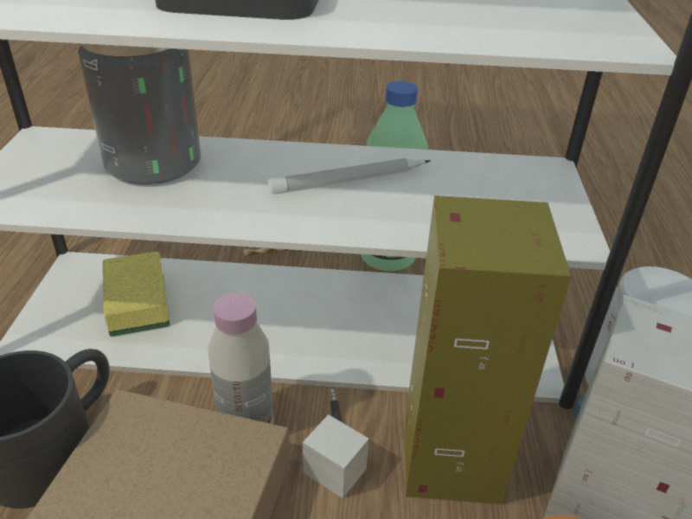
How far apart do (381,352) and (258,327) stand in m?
0.17

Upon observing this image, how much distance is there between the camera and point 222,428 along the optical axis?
0.49 m

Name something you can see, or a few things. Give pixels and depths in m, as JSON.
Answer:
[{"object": "mug", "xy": [29, 404], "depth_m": 0.531}, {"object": "marker", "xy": [342, 174], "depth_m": 0.555}, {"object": "box", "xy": [480, 343], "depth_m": 0.398}, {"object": "block", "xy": [335, 456], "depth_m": 0.483}]

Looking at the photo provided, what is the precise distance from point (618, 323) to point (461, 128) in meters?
0.63

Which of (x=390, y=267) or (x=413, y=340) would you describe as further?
(x=390, y=267)

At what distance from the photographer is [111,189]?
1.782 ft

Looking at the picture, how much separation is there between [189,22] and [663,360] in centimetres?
35.9

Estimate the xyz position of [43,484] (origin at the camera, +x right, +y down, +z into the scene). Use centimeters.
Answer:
(-21.8, 16.2, 47.6)

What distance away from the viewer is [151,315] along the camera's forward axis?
0.61 meters

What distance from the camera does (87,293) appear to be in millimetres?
664

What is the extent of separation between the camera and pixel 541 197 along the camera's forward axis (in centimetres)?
55.2

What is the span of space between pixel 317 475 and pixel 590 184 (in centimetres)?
57.0

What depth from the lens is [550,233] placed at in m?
0.39

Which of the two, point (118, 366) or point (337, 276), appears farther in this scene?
point (337, 276)

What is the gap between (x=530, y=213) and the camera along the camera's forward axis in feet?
1.34

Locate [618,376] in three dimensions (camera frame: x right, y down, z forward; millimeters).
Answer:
(160, 69, 389)

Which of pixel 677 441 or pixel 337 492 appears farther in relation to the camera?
pixel 337 492

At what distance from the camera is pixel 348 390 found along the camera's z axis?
58.2cm
